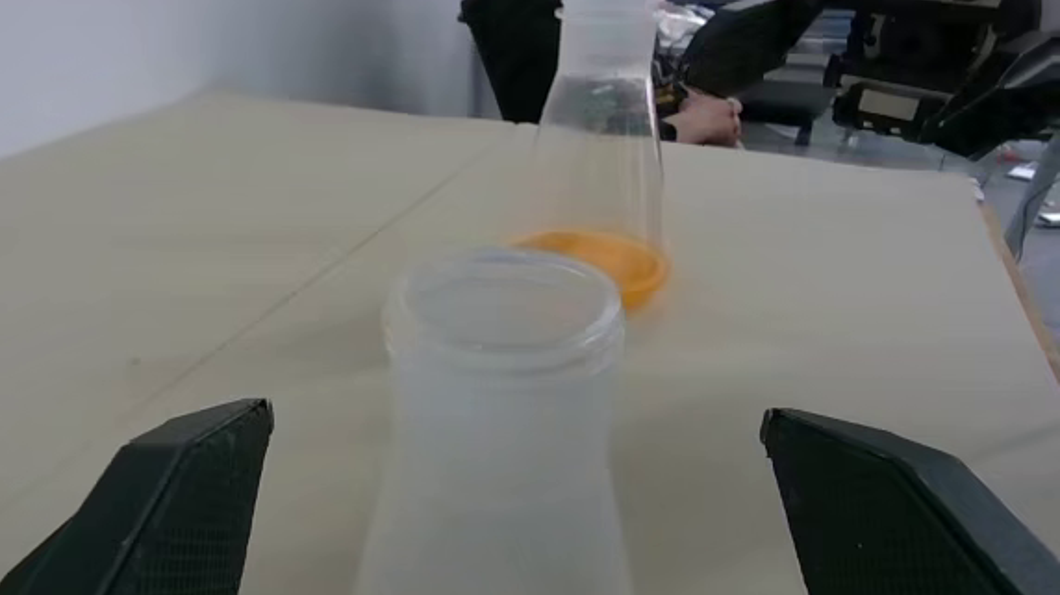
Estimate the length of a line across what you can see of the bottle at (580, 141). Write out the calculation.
True span ≈ 5.6 cm
Opposite edges: (535, 143), (657, 140)
Apparent span = √((657 - 535)² + (143 - 140)²) = 122 px
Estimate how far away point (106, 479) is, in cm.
7.0
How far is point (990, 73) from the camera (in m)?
0.215
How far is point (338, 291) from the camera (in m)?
0.421
